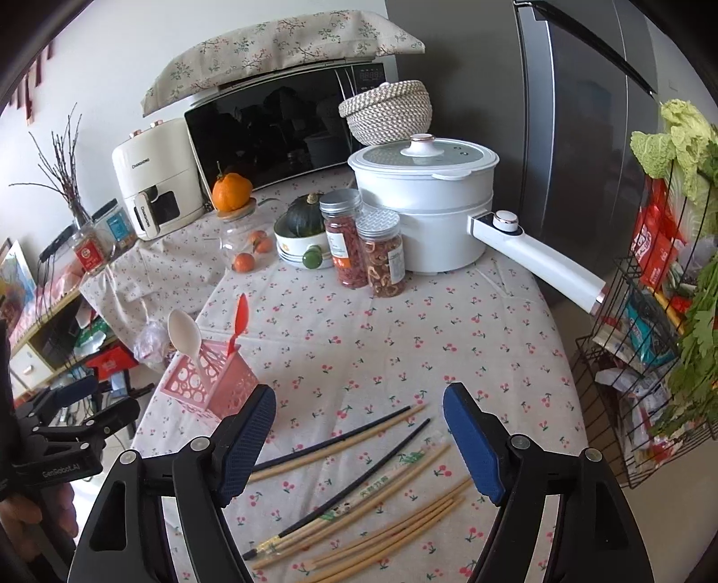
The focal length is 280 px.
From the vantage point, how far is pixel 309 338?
37.5 centimetres

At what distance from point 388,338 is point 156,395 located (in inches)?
14.57

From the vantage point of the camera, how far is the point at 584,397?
0.369 meters

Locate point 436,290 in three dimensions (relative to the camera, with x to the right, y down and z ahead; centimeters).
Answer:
(11.2, -3.7, 40.2)

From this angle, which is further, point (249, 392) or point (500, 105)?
point (500, 105)

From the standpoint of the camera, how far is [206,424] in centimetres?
29.6

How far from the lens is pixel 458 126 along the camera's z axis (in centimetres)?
54.6

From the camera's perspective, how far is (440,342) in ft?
1.101

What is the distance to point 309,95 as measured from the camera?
43.4 centimetres

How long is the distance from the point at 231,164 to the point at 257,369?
1.439 ft

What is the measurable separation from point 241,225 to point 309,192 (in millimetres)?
227

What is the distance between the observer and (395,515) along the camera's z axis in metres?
0.204

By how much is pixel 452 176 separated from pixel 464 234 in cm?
10.4

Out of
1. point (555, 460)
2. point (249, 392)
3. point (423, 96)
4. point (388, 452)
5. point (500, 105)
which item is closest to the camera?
point (555, 460)

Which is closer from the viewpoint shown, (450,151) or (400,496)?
(400,496)

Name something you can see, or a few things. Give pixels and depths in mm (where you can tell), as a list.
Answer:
- basket (211, 381)
- scattered chopsticks (359, 489): 228 mm

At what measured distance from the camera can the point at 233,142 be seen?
0.450 meters

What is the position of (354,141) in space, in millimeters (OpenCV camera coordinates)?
(-16, -396, 539)
